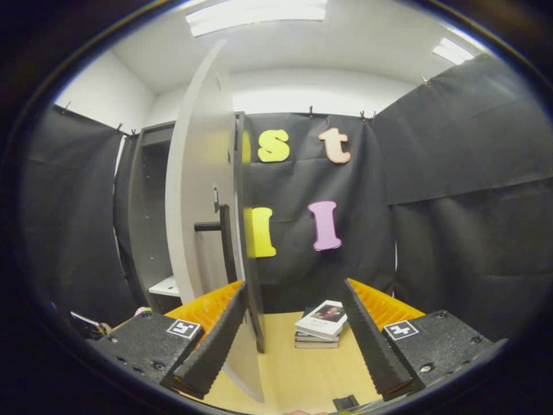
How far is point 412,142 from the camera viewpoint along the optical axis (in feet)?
2.34

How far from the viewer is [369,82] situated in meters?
1.04

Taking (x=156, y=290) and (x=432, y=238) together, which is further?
(x=432, y=238)

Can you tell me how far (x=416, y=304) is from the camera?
0.64 metres

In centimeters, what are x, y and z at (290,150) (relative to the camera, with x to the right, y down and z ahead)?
(7.4, -38.0, 103.0)

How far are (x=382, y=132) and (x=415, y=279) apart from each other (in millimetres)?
1001

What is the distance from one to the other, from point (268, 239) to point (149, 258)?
1.958 ft

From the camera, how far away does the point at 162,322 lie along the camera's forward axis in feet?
0.21

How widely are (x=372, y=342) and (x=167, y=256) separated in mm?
693

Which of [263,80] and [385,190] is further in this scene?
[263,80]

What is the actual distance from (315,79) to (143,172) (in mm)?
1361

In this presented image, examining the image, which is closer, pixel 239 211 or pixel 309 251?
pixel 239 211

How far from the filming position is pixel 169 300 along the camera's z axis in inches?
20.08

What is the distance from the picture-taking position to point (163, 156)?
57.6 cm

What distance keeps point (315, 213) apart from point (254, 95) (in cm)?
103.4

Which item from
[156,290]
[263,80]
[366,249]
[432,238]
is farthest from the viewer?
[263,80]

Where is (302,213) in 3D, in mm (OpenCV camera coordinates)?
(138, 36, 967)

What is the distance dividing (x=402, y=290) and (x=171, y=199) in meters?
1.15

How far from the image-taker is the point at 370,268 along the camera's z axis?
2.932 ft

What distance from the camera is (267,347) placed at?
20.75 inches

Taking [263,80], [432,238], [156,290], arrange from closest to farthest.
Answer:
1. [156,290]
2. [432,238]
3. [263,80]

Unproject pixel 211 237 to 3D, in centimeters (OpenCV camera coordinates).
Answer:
(-8.5, 4.3, 22.6)

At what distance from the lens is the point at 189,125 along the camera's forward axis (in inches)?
5.82
